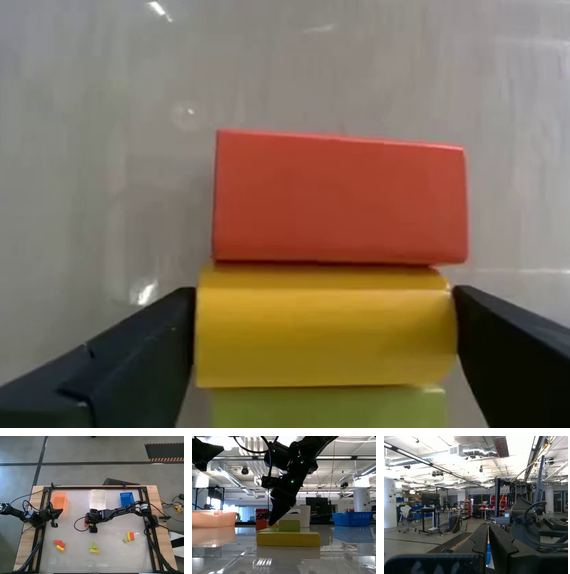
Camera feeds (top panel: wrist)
What's the physical length of the red block at (340, 195)?
Around 5.7cm, longest side.
What's the physical length of the yellow block at (322, 346)?
Around 5.7cm, longest side.
is the yellow block at (322, 346) thinner than 5cm across
Answer yes or no.
yes
More than 4cm wide: is that true of the red block at (340, 195)? Answer yes or no.
no
